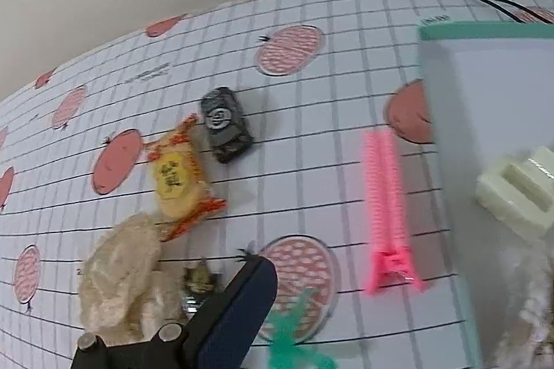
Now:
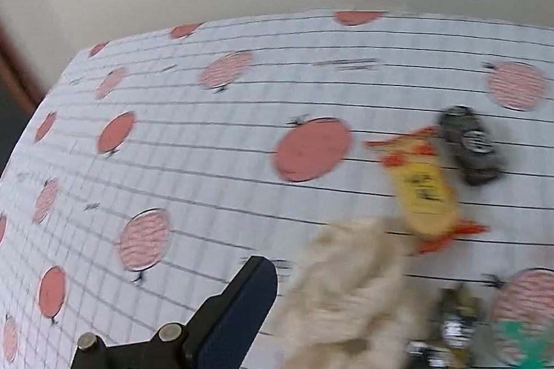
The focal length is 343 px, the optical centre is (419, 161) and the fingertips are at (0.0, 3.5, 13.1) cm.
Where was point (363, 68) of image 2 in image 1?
[158, 75]
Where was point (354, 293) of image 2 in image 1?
[125, 280]
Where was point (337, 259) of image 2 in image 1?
[103, 253]
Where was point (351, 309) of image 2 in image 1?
[123, 295]
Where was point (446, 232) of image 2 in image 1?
[189, 213]
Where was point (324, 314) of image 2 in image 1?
[107, 302]
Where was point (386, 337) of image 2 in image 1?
[148, 318]
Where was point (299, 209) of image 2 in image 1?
[106, 218]
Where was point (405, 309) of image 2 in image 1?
[157, 292]
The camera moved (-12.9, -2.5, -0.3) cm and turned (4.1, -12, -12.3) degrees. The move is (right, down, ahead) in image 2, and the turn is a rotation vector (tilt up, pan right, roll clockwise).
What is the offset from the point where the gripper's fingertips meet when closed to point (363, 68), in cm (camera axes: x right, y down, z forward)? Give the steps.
Match in image 1: (158, 75)
Lens distortion: too large to triangulate
Depth ~ 32.5 cm
Right of the camera ~ -5.5 cm
Down from the camera ~ -9.2 cm
Offset = (right, down, depth) - fingertips = (-5.5, -9.2, 32.5) - (0.0, 3.5, 13.1) = (-5.5, -12.7, 19.4) cm
Between the fingers? no
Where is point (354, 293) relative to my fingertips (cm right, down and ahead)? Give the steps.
Match in image 1: (125, 280)
Lens distortion: too large to triangulate
Depth ~ 17.4 cm
Right of the camera ~ -3.5 cm
Down from the camera ~ 7.2 cm
Offset = (right, down, depth) - fingertips = (-3.5, 7.2, 17.4) - (0.0, 3.5, 13.1) = (-3.5, 3.7, 4.3) cm
Between the fingers? no
